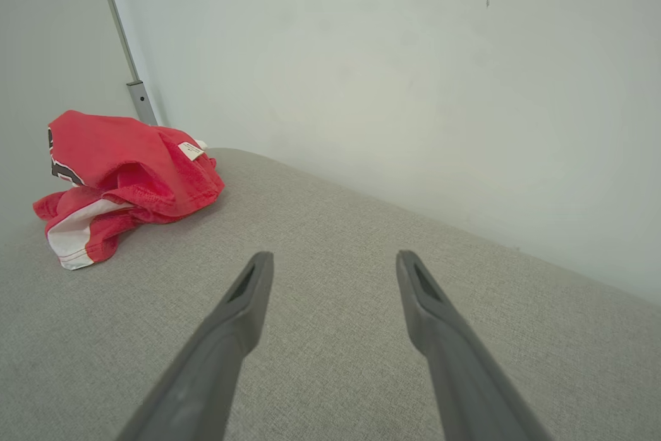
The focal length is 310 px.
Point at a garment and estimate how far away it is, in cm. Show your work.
Position in the image: (138, 169)
Endpoints: (85, 114), (143, 223)
Apparent size = sqrt((143 - 85)^2 + (223 - 114)^2) = 123 px
Real size ≈ 12.6 cm
Depth = focal length * real size / apparent size = 310 * 12.6 / 123 = 31.8 cm
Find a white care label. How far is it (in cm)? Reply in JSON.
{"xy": [191, 150], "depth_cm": 37.3}
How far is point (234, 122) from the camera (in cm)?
74.5
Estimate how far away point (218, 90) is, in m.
0.725
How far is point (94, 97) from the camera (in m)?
0.764
